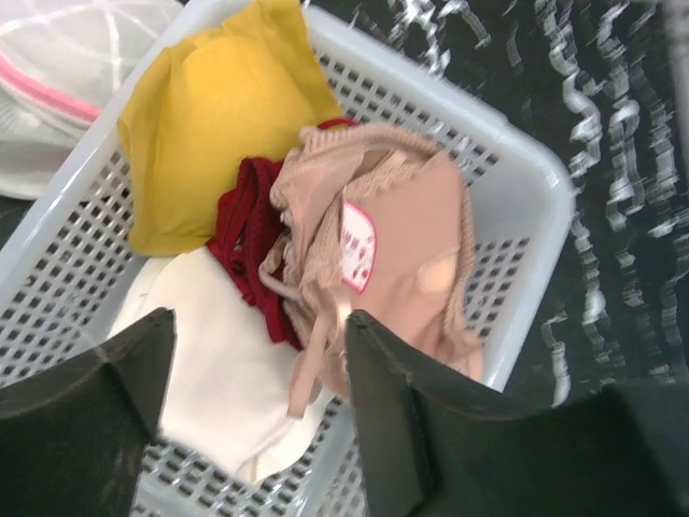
What direction, left or right, puts the gripper in line with the white perforated plastic basket @ (51,290)?
That's left.
The pink-edged label @ (359,231) — left of the gripper or not?
no
What about the laundry bag @ (25,61), within 40 cm of the jaw tips?
yes
